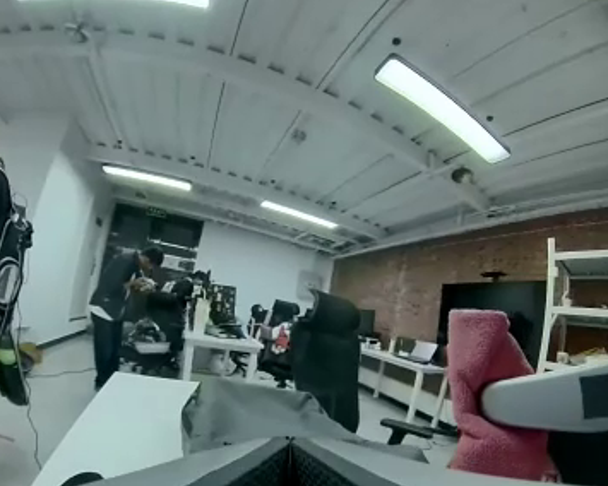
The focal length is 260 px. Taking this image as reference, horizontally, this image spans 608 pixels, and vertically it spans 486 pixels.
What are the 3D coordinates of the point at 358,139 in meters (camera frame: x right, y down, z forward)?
(0.566, -1.091, 2.741)

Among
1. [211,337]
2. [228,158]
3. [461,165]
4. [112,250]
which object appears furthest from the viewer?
[112,250]

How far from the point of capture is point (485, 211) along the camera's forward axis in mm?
2991

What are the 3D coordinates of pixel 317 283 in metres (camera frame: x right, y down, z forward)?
(0.307, 0.870, 5.664)

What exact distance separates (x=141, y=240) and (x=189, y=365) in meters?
3.94

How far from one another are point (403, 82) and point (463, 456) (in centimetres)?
186.4

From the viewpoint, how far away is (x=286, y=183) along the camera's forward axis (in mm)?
3945

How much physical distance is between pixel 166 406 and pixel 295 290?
495.9cm

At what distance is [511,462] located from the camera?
86 millimetres

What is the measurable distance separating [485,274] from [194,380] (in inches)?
132.24

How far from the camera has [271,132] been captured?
286.4 cm

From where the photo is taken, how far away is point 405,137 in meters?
2.50

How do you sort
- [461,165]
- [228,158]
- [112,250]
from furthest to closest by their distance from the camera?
1. [112,250]
2. [228,158]
3. [461,165]

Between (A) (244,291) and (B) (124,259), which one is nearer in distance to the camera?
(B) (124,259)

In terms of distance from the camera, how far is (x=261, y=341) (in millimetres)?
2601

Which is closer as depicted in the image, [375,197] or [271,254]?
[375,197]

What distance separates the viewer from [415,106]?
2137 mm

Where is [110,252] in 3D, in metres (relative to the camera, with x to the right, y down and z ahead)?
(-3.755, -0.001, 4.392)

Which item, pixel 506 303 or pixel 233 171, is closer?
pixel 506 303

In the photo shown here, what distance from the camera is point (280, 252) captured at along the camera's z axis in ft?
17.95

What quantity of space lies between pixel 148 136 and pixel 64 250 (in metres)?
1.92

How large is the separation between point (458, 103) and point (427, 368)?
7.877ft

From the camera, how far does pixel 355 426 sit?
0.98 meters
